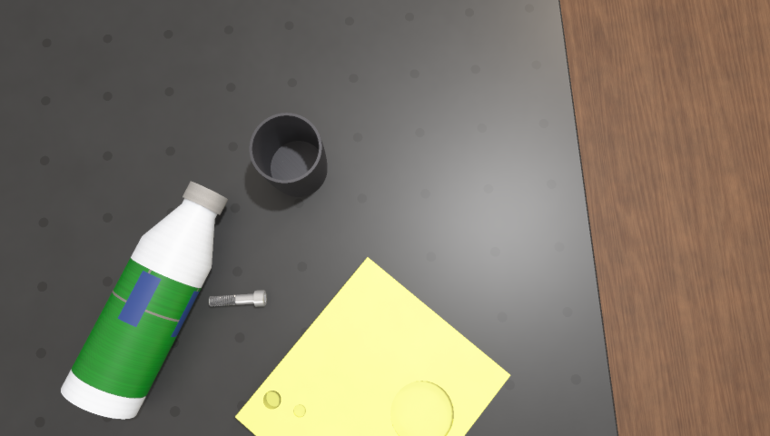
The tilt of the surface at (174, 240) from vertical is 66 degrees.
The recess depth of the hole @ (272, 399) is 12 mm.
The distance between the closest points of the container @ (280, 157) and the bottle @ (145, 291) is 32 mm.
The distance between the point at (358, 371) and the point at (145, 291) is 157 mm.
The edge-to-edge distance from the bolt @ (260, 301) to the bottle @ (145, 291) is 9 mm.
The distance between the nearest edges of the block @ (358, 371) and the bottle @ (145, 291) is 64 mm.
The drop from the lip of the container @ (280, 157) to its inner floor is 55 mm.
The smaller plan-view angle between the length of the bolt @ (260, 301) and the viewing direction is 87 degrees.
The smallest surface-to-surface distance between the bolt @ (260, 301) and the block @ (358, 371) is 38 mm.
